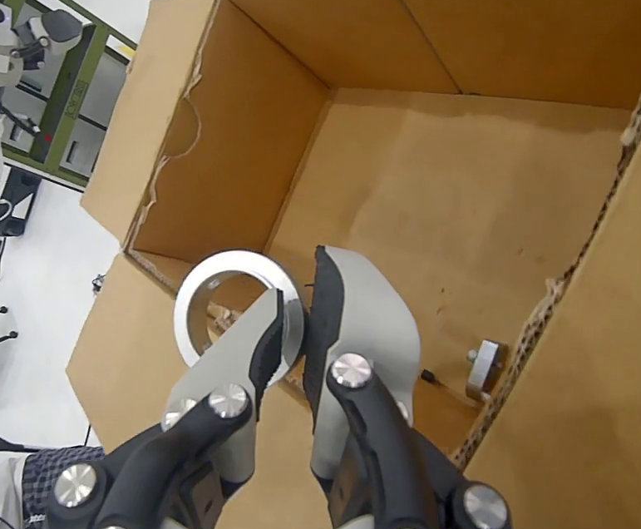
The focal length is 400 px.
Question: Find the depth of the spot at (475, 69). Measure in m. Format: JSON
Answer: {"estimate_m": 0.294}

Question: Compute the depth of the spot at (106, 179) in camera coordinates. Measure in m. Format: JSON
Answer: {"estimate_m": 0.378}

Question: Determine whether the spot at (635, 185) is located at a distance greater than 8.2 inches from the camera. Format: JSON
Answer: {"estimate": false}

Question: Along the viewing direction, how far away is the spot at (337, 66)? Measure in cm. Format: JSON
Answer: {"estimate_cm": 37.6}

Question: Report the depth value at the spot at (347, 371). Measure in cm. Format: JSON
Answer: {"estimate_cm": 8.5}

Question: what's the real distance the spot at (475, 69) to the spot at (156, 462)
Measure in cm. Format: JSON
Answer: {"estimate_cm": 31.9}

